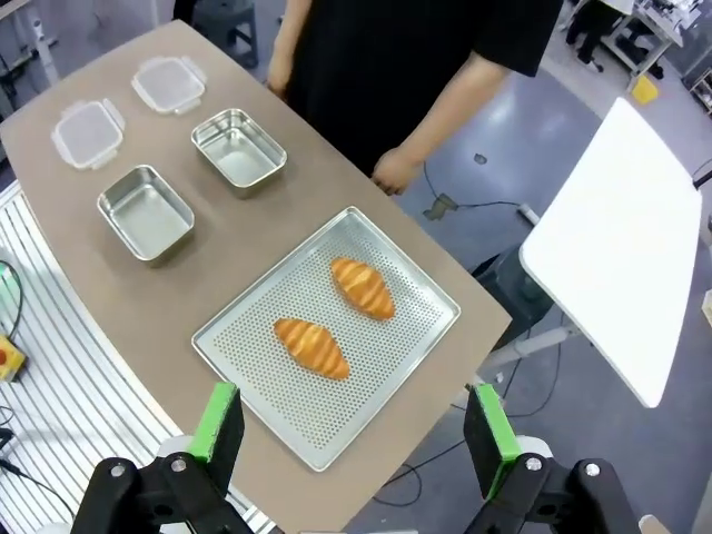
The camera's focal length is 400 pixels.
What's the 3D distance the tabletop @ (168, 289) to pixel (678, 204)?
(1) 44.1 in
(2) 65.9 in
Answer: 2
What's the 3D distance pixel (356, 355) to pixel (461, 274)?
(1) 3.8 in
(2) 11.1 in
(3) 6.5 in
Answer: 2
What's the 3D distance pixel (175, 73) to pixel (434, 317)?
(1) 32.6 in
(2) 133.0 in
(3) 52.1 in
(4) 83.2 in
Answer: 1
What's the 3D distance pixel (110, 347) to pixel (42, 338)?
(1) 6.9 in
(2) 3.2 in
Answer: 1
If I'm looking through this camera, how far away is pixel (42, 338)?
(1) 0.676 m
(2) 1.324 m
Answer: 1
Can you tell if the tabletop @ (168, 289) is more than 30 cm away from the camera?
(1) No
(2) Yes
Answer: 2
